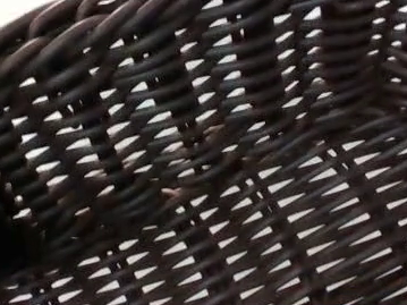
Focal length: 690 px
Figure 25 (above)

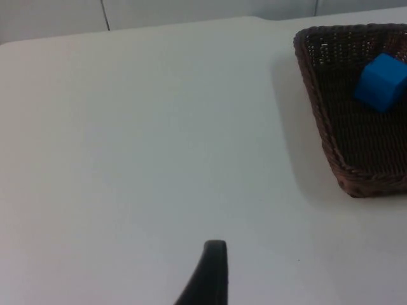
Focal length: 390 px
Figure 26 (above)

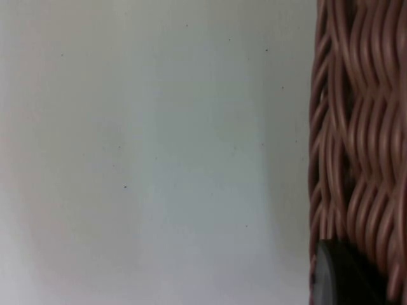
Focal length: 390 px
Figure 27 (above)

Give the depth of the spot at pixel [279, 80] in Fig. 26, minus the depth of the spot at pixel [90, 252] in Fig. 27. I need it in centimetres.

37.3 cm

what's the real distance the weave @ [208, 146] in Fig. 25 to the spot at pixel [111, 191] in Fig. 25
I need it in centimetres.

3.2 cm

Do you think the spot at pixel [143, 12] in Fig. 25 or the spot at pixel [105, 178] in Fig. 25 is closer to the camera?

The spot at pixel [143, 12] in Fig. 25

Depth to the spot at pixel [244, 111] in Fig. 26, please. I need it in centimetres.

57.8 cm

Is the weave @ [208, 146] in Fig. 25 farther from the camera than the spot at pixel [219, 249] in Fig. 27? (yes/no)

No

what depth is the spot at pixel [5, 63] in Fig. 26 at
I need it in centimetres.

67.6 cm

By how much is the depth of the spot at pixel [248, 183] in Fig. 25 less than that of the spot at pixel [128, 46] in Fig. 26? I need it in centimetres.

48.5 cm

